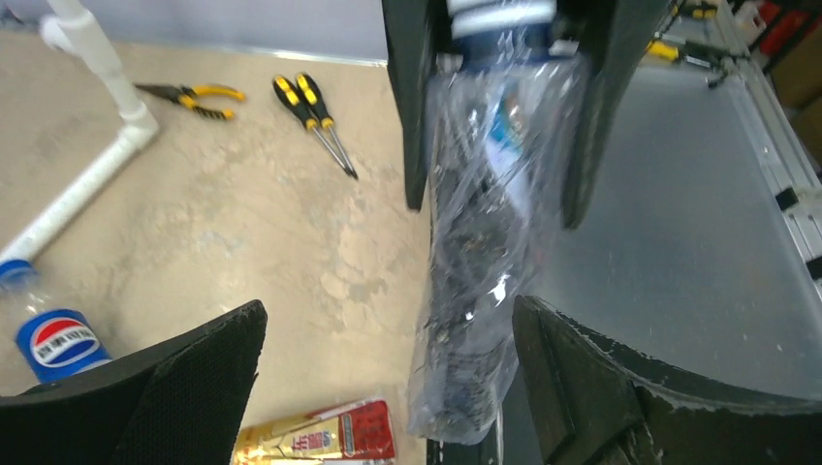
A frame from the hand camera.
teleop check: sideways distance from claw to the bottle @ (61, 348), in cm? 32.5 cm to the left.
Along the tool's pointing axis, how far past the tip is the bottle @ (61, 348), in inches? 3.9 in.
